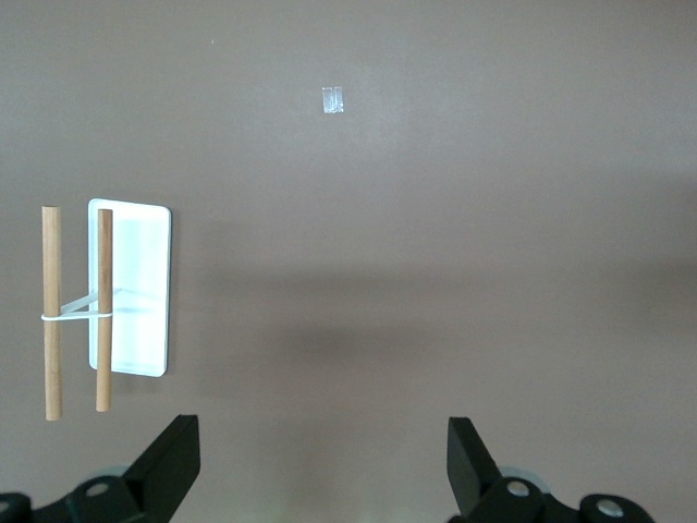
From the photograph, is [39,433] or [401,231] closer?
[401,231]

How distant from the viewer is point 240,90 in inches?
20.52

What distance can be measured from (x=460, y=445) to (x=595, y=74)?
1.790ft

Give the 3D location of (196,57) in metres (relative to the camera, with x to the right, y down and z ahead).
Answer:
(-0.191, -0.257, 0.515)

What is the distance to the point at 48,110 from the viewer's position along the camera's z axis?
52.9 centimetres

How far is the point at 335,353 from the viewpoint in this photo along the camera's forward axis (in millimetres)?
583

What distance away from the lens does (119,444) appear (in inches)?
24.28

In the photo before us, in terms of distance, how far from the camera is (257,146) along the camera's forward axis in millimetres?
533

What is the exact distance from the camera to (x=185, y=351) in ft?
1.926

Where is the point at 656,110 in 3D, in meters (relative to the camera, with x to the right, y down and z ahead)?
(0.376, -0.192, 0.517)

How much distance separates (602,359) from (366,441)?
1.149ft

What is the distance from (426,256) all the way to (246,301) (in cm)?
24.8

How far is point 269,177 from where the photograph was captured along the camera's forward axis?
540 millimetres

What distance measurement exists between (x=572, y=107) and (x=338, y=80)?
0.956ft

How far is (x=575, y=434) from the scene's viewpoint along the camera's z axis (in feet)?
1.971

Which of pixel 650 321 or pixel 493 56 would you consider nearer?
pixel 493 56

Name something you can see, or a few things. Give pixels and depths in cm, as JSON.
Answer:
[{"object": "tray", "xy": [136, 284], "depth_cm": 56.4}]
